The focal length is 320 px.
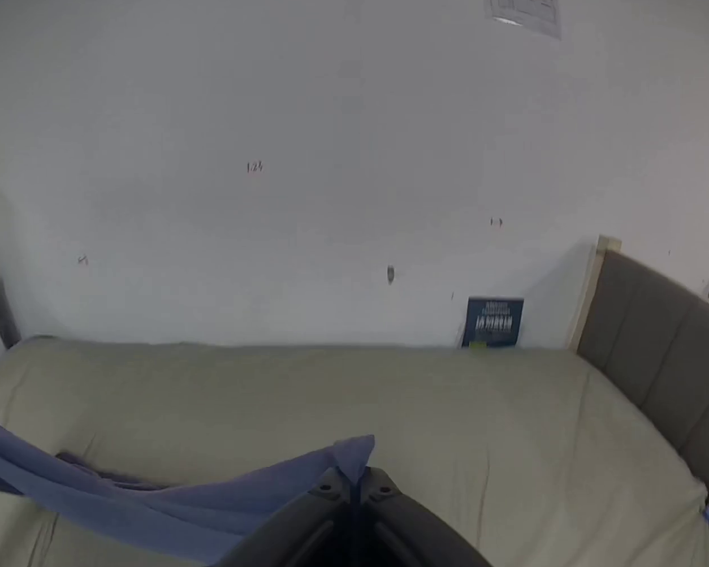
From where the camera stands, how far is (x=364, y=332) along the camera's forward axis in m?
0.881

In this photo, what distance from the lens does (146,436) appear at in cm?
47.7

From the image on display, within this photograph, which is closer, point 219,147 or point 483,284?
point 219,147

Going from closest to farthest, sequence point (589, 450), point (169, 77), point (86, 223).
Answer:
point (589, 450), point (169, 77), point (86, 223)

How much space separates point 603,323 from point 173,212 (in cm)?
117.0

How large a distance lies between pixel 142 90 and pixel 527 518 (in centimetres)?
123.1

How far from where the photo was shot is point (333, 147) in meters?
0.727

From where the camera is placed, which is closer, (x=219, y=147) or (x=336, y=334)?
(x=219, y=147)

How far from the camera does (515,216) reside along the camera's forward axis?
2.531 ft

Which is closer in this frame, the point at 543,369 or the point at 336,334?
the point at 543,369

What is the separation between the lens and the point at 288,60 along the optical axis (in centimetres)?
65.2

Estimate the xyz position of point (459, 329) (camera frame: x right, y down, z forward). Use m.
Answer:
(0.302, 0.128, 0.879)

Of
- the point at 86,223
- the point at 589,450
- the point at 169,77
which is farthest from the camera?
the point at 86,223

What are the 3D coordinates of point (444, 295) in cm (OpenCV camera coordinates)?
(24.3, 2.9, 84.6)

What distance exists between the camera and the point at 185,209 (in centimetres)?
76.8

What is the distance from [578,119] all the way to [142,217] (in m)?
1.215

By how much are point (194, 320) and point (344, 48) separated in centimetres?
83.0

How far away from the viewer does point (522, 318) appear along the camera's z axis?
0.865m

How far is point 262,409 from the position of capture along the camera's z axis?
578mm

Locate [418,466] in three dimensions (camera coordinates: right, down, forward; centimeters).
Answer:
(10.2, 28.6, 44.4)

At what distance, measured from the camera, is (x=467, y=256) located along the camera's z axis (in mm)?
810

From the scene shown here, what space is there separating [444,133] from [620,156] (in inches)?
21.98

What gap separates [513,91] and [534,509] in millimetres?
888
